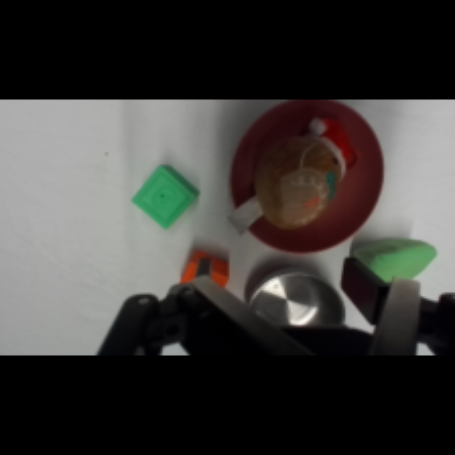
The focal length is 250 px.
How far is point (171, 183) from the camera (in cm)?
29.6
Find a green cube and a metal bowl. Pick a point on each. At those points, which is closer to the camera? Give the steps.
Green cube: pixel (167, 196), depth: about 29.8 cm
Metal bowl: pixel (293, 297), depth: about 37.7 cm
Depths: 29.8 < 37.7
Closer: green cube
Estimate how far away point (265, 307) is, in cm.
38.0
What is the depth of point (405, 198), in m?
0.347
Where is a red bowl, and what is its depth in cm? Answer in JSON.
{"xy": [358, 196], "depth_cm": 31.9}
